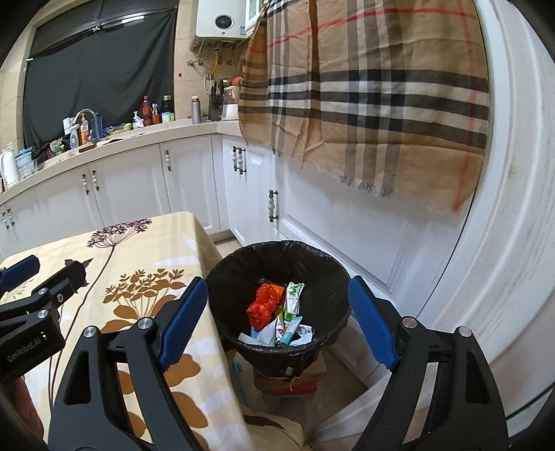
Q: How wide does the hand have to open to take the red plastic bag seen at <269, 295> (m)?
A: I'd say 0.044 m.
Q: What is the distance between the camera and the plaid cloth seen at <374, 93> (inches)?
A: I'd estimate 10.3 in.
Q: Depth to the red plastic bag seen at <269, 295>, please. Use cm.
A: Approximately 41.4 cm.
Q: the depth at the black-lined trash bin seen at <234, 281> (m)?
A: The black-lined trash bin seen at <234, 281> sits about 0.432 m away.
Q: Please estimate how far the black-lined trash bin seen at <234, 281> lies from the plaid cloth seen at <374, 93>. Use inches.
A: I'd say 17.2 in.
